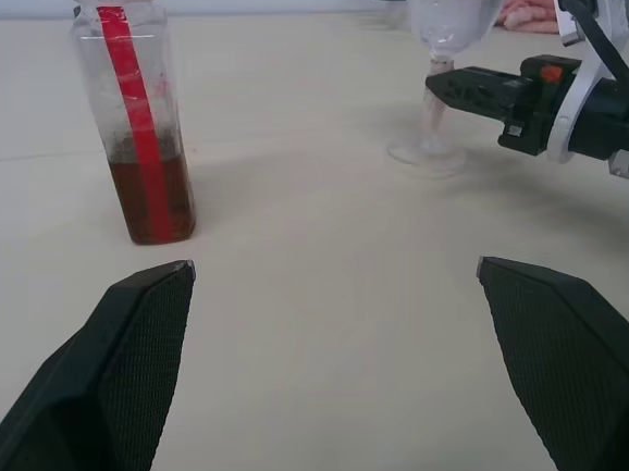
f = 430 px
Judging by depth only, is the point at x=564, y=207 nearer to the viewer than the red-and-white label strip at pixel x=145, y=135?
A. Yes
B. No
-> B. No
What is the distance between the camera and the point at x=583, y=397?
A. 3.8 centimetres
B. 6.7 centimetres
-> B. 6.7 centimetres
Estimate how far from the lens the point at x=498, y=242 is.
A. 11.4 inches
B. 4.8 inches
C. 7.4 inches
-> A. 11.4 inches
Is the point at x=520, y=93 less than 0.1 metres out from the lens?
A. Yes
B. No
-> B. No
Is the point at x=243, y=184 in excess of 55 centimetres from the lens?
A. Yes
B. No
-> B. No
